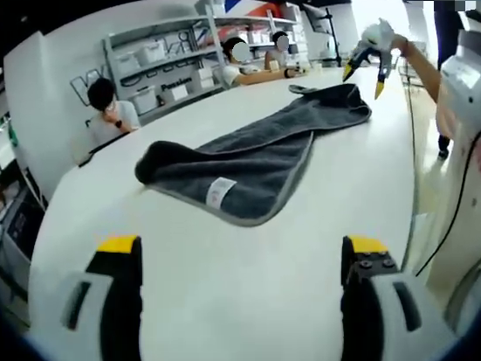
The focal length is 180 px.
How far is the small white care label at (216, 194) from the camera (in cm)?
26.7
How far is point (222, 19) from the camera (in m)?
2.702
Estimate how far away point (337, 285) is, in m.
0.121
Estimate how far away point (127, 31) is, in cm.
151.9
